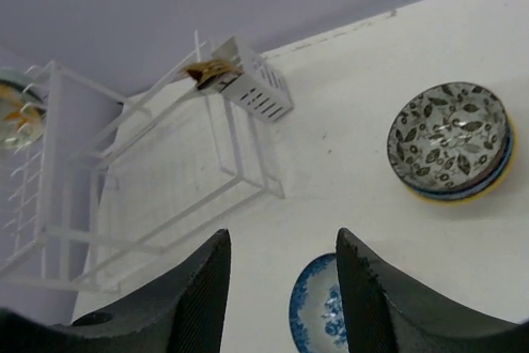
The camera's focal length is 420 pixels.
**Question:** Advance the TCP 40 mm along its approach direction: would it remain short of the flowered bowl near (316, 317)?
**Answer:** Yes

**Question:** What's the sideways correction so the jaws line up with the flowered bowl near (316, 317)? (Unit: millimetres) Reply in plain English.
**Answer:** Looks like 33 mm right.

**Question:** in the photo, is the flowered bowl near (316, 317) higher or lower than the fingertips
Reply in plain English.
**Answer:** The flowered bowl near (316, 317) is lower in the photo.

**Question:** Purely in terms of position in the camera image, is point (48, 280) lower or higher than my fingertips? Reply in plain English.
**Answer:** In the camera image, point (48, 280) appears lower than the fingertips.

